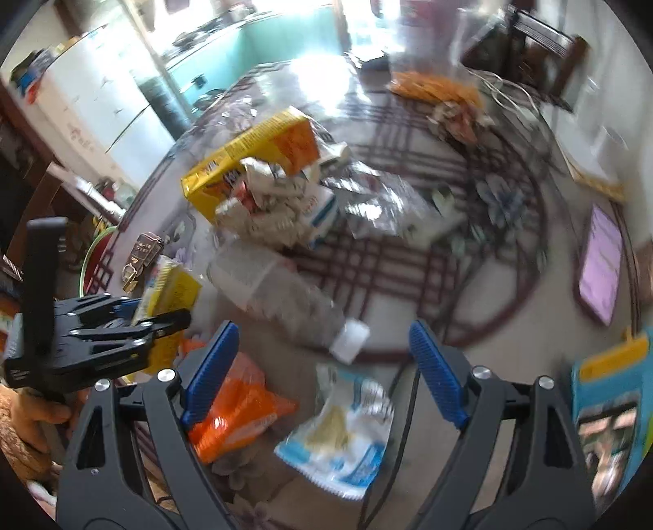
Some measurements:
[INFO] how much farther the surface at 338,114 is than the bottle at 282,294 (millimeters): 167
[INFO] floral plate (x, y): not found
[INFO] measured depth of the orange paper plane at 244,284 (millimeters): not in this picture
